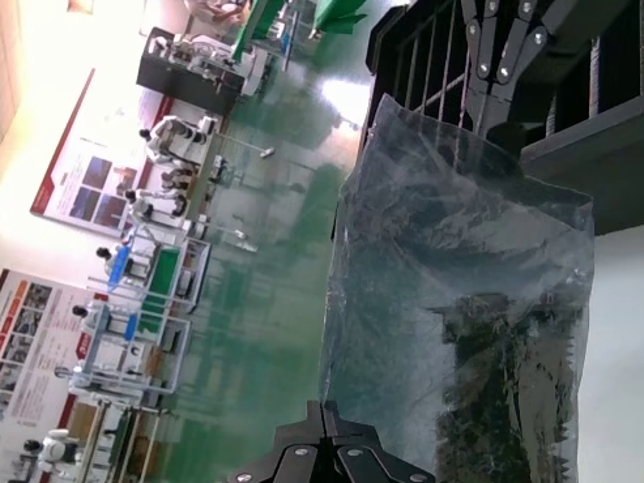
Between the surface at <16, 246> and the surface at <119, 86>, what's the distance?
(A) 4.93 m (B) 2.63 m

(B) 2.63 m

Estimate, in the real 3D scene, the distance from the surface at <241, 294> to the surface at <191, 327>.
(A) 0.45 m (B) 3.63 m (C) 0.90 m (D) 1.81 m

(D) 1.81 m

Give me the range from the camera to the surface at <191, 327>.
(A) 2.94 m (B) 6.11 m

(B) 6.11 m

